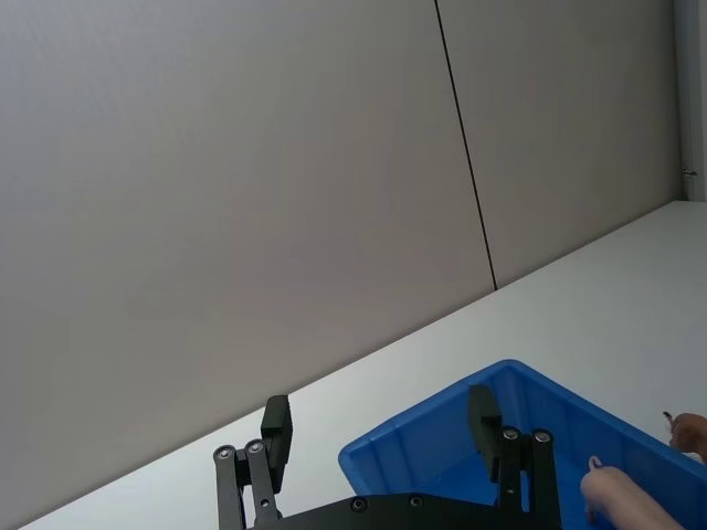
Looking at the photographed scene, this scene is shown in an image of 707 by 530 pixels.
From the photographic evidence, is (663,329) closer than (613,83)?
Yes

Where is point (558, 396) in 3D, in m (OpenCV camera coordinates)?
(0.154, 0.106, 0.329)

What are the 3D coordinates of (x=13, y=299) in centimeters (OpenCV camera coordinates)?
(-34.1, 4.2, 43.0)

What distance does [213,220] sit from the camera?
494 mm

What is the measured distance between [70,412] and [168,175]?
279 millimetres

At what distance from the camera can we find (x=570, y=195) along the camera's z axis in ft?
2.286

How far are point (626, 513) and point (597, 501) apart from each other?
0.78 inches

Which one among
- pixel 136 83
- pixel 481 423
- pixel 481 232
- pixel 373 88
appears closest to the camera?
pixel 481 423

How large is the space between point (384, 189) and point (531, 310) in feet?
0.844

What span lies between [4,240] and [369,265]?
396 millimetres

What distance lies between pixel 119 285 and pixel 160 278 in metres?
0.041

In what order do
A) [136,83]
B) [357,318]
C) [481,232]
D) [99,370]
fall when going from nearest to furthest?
[136,83] → [99,370] → [357,318] → [481,232]

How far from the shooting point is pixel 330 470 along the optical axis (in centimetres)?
41.9

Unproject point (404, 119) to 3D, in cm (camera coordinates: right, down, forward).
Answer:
(6.5, -18.0, 56.5)

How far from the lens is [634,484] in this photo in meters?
0.271

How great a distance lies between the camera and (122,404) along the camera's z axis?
0.487m

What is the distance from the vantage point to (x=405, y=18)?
542 mm

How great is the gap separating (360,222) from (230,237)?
0.166 metres

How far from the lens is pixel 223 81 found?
1.558ft

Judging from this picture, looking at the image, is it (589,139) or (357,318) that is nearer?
(357,318)

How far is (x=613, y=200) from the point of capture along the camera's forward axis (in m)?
0.733

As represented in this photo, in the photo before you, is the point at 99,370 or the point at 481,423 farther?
the point at 99,370

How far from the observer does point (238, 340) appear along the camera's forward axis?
20.80 inches
